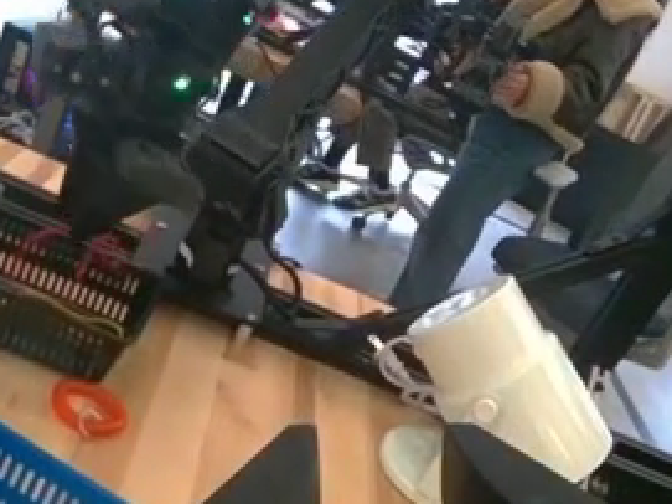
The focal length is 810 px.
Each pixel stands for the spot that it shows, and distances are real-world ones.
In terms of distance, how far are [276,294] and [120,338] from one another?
235 millimetres

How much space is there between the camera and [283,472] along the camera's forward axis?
3.39 inches

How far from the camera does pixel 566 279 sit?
0.716 meters

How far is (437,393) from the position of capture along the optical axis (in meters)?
0.618

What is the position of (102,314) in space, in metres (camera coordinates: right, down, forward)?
(-0.187, 0.050, 0.637)

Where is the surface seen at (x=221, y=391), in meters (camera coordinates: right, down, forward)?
(-0.092, 0.111, 0.635)

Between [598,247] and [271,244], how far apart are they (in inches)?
11.46

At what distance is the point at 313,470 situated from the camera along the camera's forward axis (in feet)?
0.300

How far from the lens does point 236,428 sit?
600mm

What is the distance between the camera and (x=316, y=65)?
27.91 inches

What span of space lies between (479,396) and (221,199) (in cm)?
27.5

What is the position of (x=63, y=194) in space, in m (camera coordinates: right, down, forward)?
(-0.200, -0.041, 0.586)

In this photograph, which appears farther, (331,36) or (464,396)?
(331,36)

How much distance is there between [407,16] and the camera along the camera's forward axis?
2.470 feet

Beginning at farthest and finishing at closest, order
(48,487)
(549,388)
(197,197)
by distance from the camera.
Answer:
(549,388)
(197,197)
(48,487)

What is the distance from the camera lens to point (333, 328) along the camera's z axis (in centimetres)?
75.5

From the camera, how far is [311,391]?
696 mm

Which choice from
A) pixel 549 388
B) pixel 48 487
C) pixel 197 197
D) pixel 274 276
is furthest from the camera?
pixel 274 276

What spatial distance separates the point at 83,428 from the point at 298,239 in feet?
8.333

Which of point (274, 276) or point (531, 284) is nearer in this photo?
point (531, 284)

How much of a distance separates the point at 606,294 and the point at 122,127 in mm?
465

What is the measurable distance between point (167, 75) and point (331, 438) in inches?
12.19

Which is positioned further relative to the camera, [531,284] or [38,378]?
[531,284]
